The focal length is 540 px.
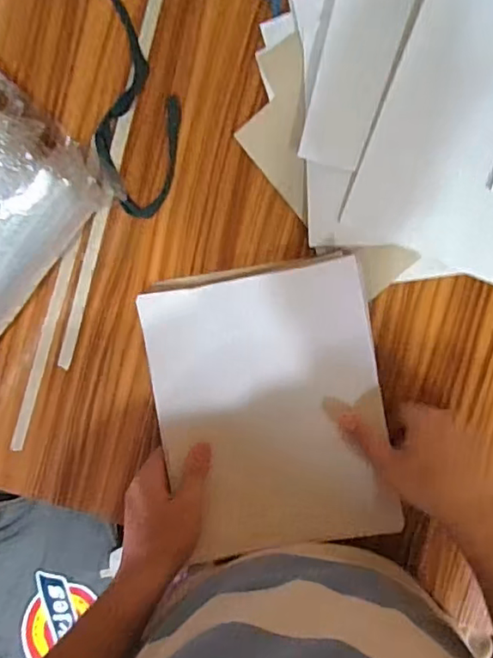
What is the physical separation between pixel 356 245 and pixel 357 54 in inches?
6.56

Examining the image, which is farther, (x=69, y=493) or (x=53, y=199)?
(x=69, y=493)

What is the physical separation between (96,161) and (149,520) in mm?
342

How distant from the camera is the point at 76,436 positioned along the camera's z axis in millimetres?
552

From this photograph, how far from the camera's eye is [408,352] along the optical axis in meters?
0.526

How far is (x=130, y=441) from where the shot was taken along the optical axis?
0.546 metres

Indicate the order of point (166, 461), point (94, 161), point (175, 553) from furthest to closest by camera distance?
point (94, 161), point (166, 461), point (175, 553)

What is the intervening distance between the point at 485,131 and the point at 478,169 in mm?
34

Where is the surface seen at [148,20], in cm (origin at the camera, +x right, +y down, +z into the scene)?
(-9.0, -28.0, 57.3)

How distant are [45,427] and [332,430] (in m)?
0.291

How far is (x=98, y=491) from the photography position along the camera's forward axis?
54.3 cm

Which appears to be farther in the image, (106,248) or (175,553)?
(106,248)

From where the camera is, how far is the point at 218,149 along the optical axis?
0.561 meters

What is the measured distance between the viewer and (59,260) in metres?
0.559

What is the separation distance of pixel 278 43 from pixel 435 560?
0.521 m

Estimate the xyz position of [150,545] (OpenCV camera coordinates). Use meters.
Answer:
(-0.082, 0.190, 0.446)

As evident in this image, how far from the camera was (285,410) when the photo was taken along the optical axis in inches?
19.89

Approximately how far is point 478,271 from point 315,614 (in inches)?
13.72

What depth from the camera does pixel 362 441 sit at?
47.1 cm

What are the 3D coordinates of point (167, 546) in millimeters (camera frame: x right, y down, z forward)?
(-68, 192, 450)

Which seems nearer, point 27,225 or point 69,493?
point 27,225

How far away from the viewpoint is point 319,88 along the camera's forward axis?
53.7 cm

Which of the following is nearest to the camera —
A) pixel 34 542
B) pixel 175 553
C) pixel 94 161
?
pixel 175 553
